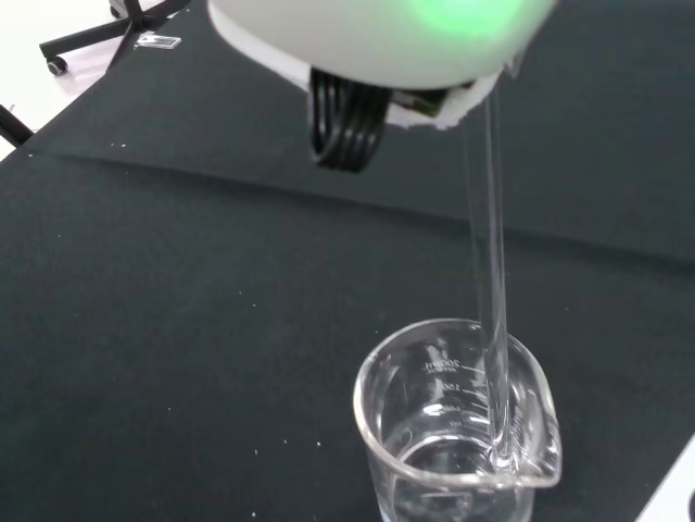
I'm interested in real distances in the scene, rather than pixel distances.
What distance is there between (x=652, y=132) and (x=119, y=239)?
1.227ft

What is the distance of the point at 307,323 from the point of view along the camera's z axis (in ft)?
1.26

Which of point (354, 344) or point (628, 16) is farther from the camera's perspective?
point (628, 16)

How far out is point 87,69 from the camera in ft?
7.08

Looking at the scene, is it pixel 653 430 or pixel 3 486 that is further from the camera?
pixel 3 486

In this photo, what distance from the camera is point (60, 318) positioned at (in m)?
0.41

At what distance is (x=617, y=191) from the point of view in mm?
426

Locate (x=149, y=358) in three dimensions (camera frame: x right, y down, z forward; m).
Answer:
(-0.115, 0.055, 0.381)

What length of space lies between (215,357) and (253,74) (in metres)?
0.31

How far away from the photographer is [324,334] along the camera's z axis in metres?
0.38

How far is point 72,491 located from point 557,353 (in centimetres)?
25.3

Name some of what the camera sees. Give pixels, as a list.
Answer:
- glass rod (491, 272)
- clear beaker (456, 435)

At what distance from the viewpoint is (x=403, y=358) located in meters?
0.26

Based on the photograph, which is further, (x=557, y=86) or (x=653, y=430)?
(x=557, y=86)

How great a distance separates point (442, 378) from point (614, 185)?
0.754 ft

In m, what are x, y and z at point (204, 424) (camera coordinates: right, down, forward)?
(-0.076, 0.084, 0.345)

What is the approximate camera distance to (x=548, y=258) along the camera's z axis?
0.40 m

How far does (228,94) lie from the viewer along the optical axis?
1.884 ft
